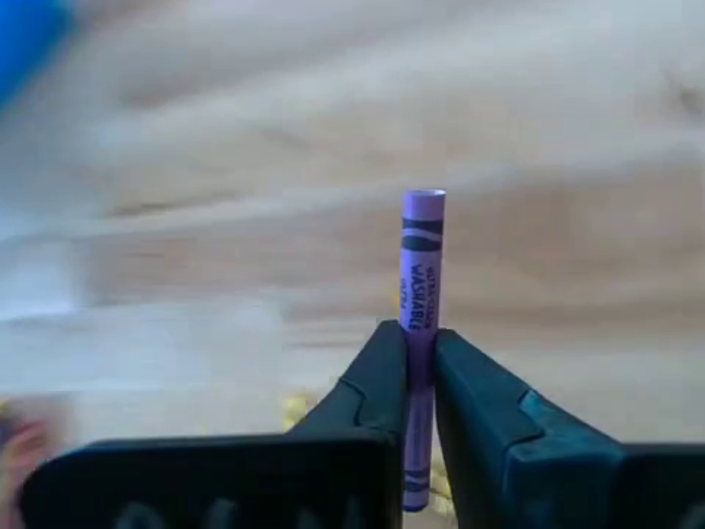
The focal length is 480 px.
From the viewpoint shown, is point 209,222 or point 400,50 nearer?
point 400,50

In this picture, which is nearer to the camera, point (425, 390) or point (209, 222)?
point (425, 390)

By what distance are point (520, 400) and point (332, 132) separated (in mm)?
156

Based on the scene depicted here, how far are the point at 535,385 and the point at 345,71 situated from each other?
14.8cm

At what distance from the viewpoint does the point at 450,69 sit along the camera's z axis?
7.17 inches

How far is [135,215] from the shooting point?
24.4cm

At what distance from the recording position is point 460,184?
18.4 centimetres

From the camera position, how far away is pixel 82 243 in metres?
0.259

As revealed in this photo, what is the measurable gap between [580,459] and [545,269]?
14.3 cm

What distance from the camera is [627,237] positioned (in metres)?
0.164

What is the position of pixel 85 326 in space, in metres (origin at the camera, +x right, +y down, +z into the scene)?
(-0.142, 0.033, 0.263)

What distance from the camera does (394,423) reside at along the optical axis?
6.4cm

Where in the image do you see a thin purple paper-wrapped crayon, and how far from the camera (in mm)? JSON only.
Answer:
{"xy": [420, 296], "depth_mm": 97}

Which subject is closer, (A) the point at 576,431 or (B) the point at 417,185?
(A) the point at 576,431

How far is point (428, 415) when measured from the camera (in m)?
0.101

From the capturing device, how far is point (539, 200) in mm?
174

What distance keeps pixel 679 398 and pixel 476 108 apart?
0.426ft

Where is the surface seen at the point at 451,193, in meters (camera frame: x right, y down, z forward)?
(0.039, -0.028, 0.186)
